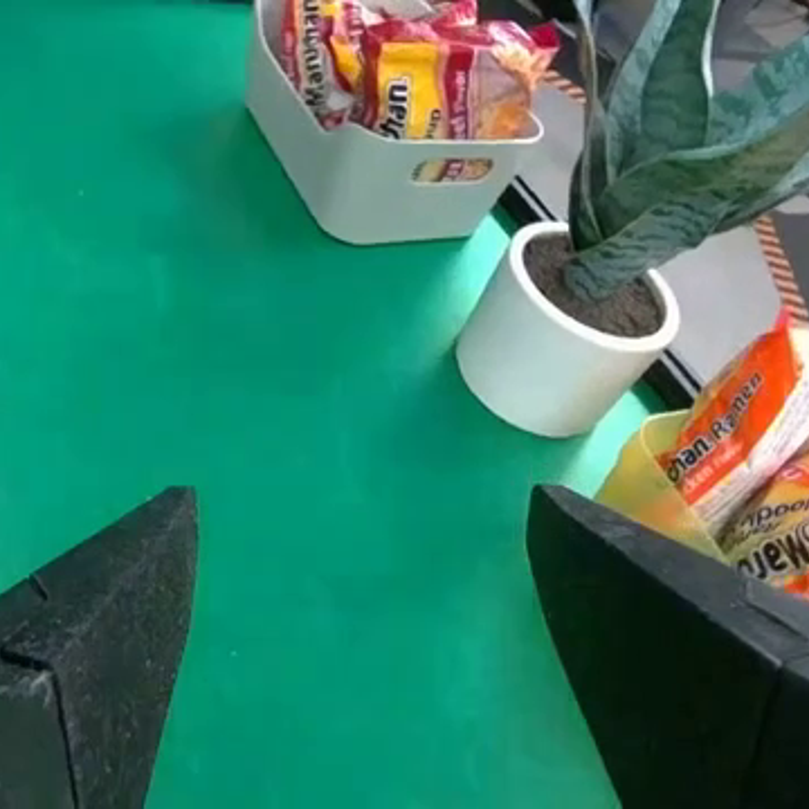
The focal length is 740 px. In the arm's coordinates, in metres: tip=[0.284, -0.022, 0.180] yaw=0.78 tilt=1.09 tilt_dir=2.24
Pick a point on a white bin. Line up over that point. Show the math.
White bin: at (371, 192)
Where the gripper would land: below the picture
Offset right in the picture ~ 0.051 m
Offset up in the picture ~ 0.318 m
Picture right, in the arm's axes = (cos(yaw), sin(yaw)) = (cos(0.78), sin(0.78)) = (0.711, 0.703)
Picture up, in the arm's axes = (-sin(yaw), cos(yaw)) = (-0.703, 0.711)
Move = offset right * picture right + offset up * picture up = 0.051 * (0.711, 0.703) + 0.318 * (-0.703, 0.711) = (-0.187, 0.262) m
New position = tip + move = (0.284, -0.022) + (-0.187, 0.262) = (0.097, 0.240) m
Distance to move = sqrt((-0.187)**2 + 0.262**2) = 0.322 m
Already lined up (within 0.02 m)? 0.322 >= 0.02, so no
